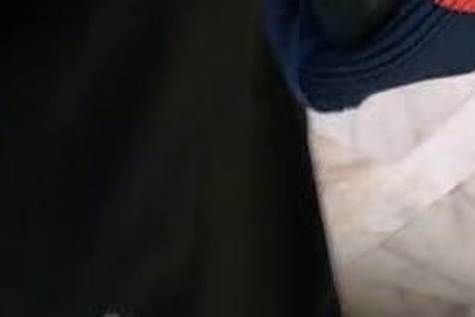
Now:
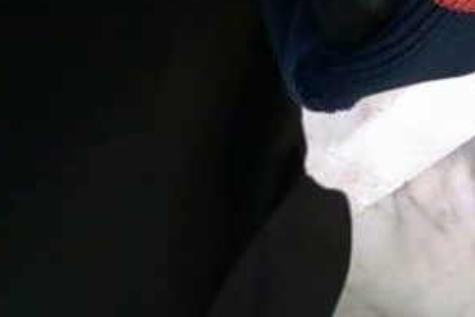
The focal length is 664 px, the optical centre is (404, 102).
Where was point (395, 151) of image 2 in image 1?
[447, 162]
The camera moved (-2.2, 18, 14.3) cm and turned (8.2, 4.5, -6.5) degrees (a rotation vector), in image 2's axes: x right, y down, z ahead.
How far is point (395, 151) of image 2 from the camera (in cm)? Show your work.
In image 1: (447, 162)
Lens distortion: small
Corrected for the turn = (447, 162) rotated by (-8.2, -4.5, 6.5) degrees = (383, 261)
Parallax in y = 261 − 151 = 110 px
Pixels from centre = 261 − 102 = 159 px
Depth = (focal length × move down − pixels from centre × move ahead) / parallax = (664 × 18 − 159 × 14.3) / 110 = (11952 − 2273.7) / 110 = 9678.3 / 110 = 88.0 cm
